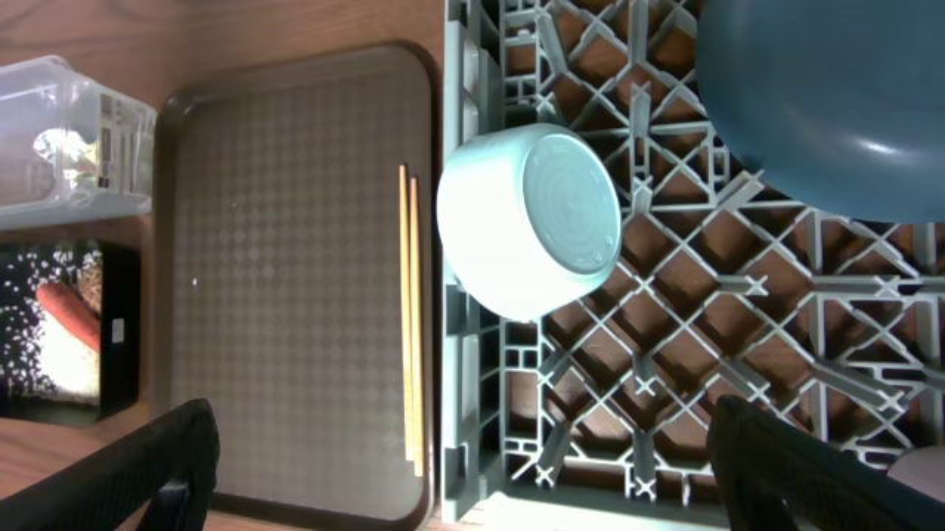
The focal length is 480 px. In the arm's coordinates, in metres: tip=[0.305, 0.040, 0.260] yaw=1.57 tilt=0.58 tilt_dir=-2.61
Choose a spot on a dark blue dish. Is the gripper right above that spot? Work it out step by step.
Dark blue dish: at (827, 102)
Spot straight below the gripper: (585, 336)
Gap right in the image ≈ 0.120 m
Gap up in the image ≈ 0.121 m
Image right, in the arm's axes = (cos(yaw), sin(yaw)) = (cos(1.57), sin(1.57)) = (0.001, 1.000)
Image up, in the arm's axes = (-sin(yaw), cos(yaw)) = (-1.000, 0.001)
Move = gap right × image right + gap up × image up = 0.120 × (0.001, 1.000) + 0.121 × (-1.000, 0.001) = (-0.121, 0.120) m
Target = tip + move = (0.305, 0.040) + (-0.121, 0.120) = (0.184, 0.160) m
Distance to move = √((-0.121)² + 0.120²) = 0.170 m
Lined up (within 0.02 m)? 0.170 ≥ 0.02, so no
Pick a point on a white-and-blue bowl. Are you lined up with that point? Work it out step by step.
White-and-blue bowl: at (533, 221)
Spot straight below the gripper: (585, 336)
Gap right in the image ≈ -0.016 m
Gap up in the image ≈ 0.066 m
Image right, in the arm's axes = (cos(yaw), sin(yaw)) = (cos(1.57), sin(1.57)) = (0.001, 1.000)
Image up, in the arm's axes = (-sin(yaw), cos(yaw)) = (-1.000, 0.001)
Move = gap right × image right + gap up × image up = -0.016 × (0.001, 1.000) + 0.066 × (-1.000, 0.001) = (-0.066, -0.016) m
Target = tip + move = (0.305, 0.040) + (-0.066, -0.016) = (0.239, 0.024) m
Distance to move = √((-0.066)² + (-0.016)²) = 0.068 m
Lined up (within 0.02 m)? 0.068 ≥ 0.02, so no
